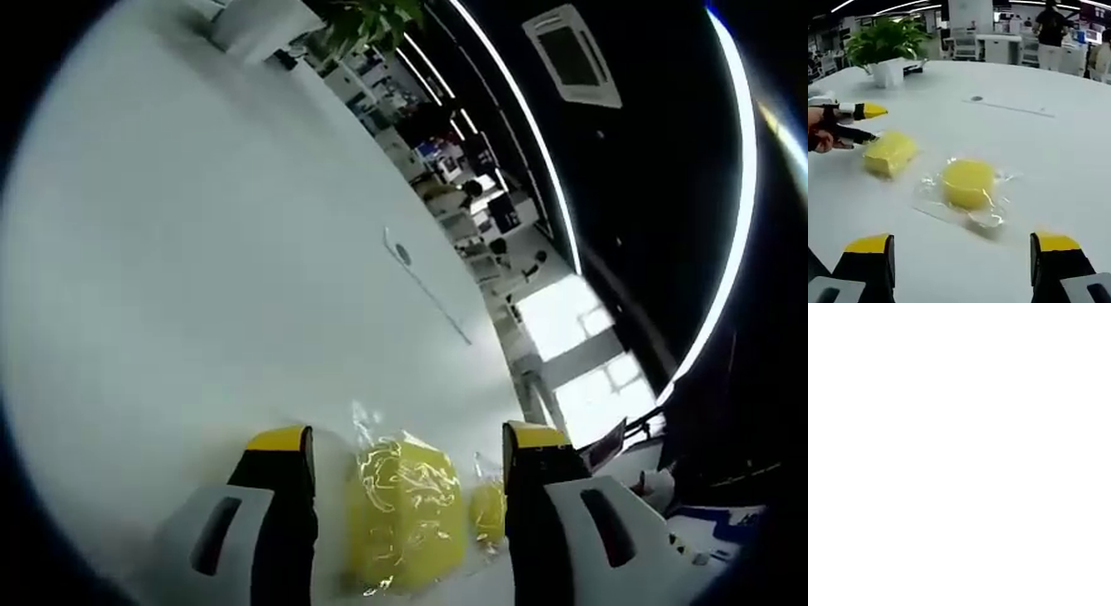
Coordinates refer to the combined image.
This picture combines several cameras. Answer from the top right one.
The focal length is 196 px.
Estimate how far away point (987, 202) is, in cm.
28.0
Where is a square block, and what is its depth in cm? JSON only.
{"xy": [889, 151], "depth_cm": 35.3}
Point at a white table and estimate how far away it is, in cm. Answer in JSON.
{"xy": [1100, 163], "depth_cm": 34.5}
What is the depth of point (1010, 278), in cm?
19.7
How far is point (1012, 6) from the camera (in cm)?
473.5
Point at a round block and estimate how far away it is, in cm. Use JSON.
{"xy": [969, 183], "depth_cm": 28.3}
